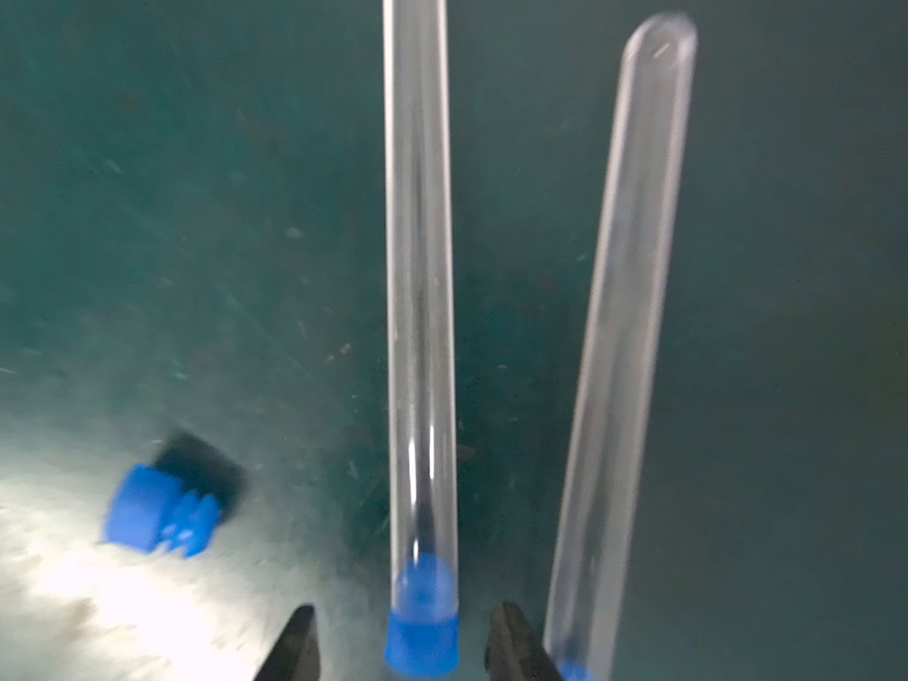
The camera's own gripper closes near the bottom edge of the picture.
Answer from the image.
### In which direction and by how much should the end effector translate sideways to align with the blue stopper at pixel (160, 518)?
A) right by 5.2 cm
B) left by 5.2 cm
B)

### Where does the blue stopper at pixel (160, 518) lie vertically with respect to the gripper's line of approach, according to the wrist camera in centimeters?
Up by 0.7 cm

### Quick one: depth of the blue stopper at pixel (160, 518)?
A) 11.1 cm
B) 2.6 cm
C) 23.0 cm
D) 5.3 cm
A)

